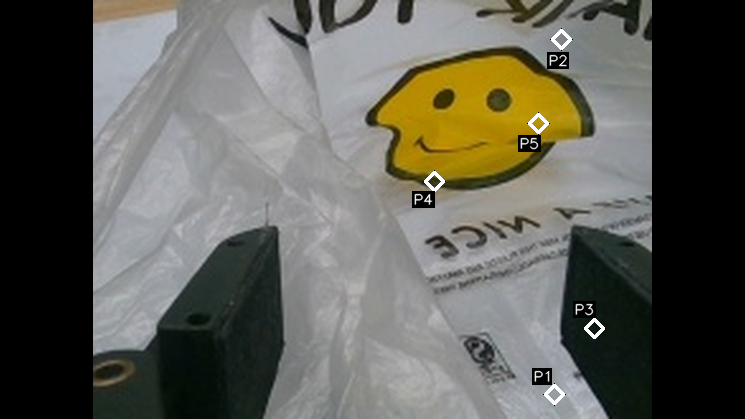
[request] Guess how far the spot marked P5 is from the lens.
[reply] 27.5 centimetres
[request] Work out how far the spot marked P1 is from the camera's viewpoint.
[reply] 19.5 centimetres
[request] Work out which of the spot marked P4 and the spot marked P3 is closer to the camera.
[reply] the spot marked P3
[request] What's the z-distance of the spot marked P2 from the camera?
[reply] 25.1 centimetres
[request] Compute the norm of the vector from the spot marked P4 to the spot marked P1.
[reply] 11.5 centimetres
